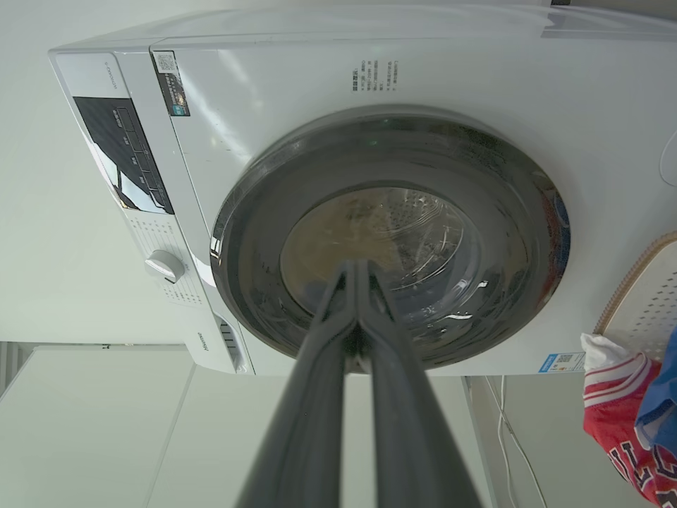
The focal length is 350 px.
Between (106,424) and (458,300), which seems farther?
(106,424)

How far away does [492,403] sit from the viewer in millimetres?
1335

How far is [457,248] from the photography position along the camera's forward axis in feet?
1.767

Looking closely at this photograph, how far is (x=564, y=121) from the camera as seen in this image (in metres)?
0.375

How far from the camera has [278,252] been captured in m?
0.487

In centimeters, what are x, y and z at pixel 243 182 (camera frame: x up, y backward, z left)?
(7.8, -38.3, 10.3)

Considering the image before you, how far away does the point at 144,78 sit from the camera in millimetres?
366

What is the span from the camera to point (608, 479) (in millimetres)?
692

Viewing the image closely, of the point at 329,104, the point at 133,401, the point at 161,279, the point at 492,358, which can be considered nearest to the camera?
the point at 329,104

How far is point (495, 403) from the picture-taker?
1.312 metres

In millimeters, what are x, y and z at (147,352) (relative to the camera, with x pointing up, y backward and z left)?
(-449, -1617, 871)

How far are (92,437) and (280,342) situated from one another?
1.203 meters

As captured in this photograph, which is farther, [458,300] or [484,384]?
[484,384]

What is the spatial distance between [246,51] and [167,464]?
1.383m

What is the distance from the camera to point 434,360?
2.032 feet

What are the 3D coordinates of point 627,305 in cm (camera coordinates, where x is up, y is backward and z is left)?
(-7.4, -47.5, -41.3)

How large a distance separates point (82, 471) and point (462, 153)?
5.205 ft

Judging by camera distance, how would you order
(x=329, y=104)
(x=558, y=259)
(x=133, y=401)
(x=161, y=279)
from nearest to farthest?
1. (x=329, y=104)
2. (x=558, y=259)
3. (x=161, y=279)
4. (x=133, y=401)

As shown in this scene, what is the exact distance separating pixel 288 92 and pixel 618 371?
1.983 ft

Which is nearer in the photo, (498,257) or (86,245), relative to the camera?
(498,257)

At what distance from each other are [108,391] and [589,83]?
1.814 metres

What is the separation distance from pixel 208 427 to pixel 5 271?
3.319ft

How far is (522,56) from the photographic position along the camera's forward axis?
0.336 meters
